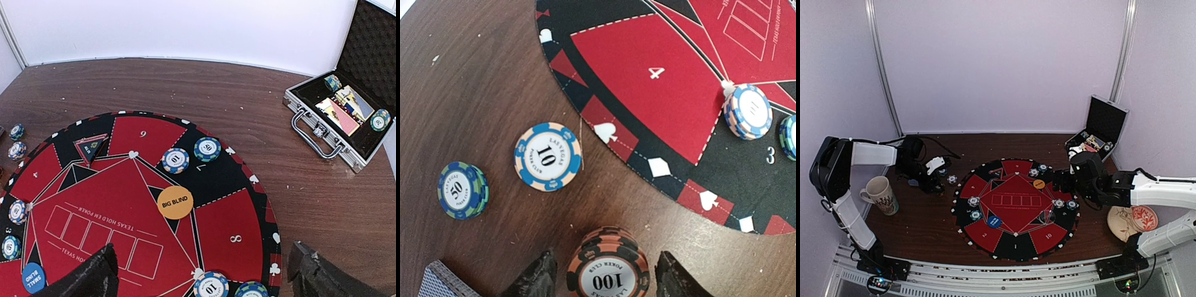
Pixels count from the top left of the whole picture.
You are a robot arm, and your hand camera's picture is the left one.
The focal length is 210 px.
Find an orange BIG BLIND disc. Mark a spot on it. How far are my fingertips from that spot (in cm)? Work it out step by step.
Where the fingertips would meet: pixel (204, 259), depth ≈ 9.2 cm
Orange BIG BLIND disc: pixel (175, 202), depth ≈ 27.2 cm
Forward = object depth - fingertip depth = 27.2 - 9.2 = 18.0 cm
Right of the fingertips ≈ -3.6 cm
Down from the fingertips ≈ 2.0 cm
Straight-line distance = sqrt(forward^2 + right^2 + down^2) = sqrt(18.0^2 + (-3.6)^2 + 2.0^2) = 18.5 cm
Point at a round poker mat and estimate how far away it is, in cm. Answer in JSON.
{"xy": [235, 228], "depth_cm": 25.3}
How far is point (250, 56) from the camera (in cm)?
48.3
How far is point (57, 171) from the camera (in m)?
0.302
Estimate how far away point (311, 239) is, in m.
0.240
